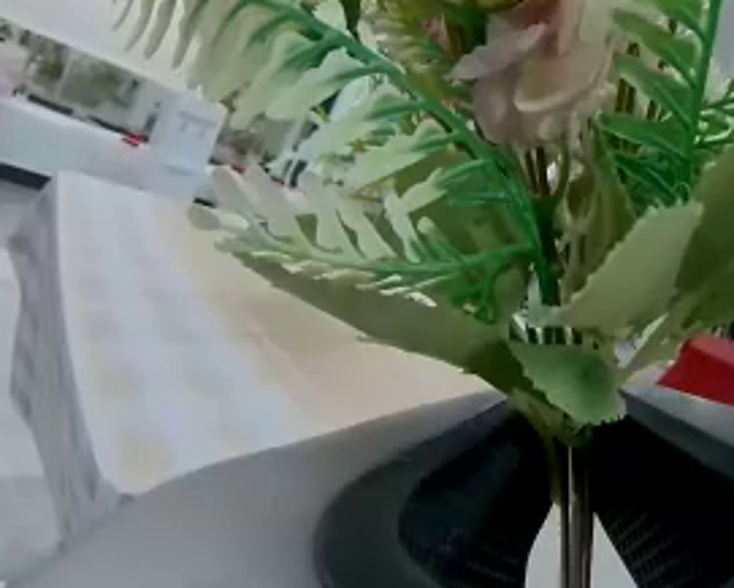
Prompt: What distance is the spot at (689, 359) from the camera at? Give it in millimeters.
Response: about 1479 millimeters

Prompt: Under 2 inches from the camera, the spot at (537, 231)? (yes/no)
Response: no

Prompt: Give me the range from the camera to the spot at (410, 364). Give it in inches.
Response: about 21.1 inches

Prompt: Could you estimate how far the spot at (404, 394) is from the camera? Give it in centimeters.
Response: about 47.8 centimeters

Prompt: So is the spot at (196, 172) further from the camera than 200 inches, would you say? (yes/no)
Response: no

